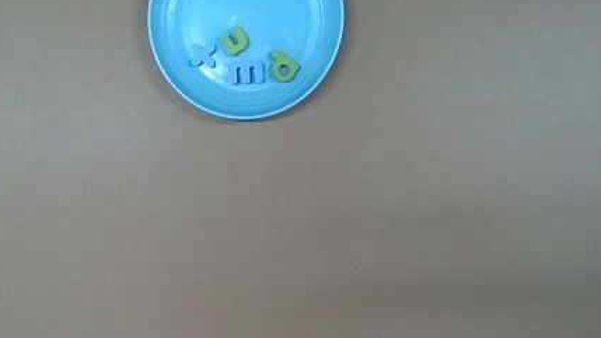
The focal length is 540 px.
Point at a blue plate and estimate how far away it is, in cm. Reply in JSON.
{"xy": [247, 9], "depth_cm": 56.6}
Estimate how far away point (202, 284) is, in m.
0.624
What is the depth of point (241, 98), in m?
0.576
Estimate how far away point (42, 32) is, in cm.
58.5
